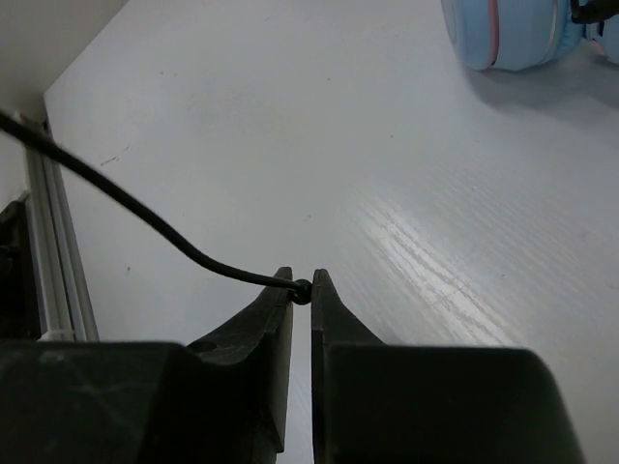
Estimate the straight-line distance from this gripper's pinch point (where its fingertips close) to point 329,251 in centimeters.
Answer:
7.5

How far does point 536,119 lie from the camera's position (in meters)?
0.197

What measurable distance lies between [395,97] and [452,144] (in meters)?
0.055

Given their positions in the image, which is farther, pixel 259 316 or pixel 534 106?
pixel 534 106

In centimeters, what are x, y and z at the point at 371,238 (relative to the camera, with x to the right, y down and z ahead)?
(3.0, 0.5, 21.4)

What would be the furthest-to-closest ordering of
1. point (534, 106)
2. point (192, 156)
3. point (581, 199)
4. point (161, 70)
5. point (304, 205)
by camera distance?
point (161, 70) → point (192, 156) → point (304, 205) → point (534, 106) → point (581, 199)

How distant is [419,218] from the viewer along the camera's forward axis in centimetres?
20.5

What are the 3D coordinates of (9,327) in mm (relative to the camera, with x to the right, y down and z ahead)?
(-281, 89, 342)

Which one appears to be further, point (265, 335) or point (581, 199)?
point (581, 199)

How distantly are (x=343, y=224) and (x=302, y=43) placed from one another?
6.87 inches

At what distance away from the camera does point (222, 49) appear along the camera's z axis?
36.1cm

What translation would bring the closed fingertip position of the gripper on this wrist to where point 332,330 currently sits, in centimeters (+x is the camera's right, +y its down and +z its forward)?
(0.9, 0.4, -6.4)

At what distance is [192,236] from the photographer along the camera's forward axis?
28.2 centimetres

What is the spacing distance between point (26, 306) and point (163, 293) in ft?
0.560

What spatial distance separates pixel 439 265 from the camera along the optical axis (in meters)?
0.191

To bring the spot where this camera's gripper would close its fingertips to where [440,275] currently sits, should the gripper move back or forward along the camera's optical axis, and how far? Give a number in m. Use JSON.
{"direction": "forward", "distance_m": 0.040}

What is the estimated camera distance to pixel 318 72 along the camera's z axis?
0.941ft

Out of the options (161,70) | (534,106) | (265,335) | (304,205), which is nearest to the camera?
(265,335)

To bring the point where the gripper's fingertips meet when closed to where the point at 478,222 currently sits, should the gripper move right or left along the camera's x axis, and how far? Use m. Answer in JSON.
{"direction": "right", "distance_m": 0.086}

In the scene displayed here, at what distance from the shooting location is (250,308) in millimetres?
101

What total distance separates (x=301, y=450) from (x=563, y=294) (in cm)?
14.0

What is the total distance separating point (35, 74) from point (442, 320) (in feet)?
2.029

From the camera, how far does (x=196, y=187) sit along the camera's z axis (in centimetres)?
30.1

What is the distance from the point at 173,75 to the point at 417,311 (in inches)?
13.45

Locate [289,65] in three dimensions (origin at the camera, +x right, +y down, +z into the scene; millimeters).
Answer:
(-23, -133, 306)

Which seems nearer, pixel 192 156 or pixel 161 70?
pixel 192 156

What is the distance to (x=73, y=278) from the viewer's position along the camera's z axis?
0.334 m
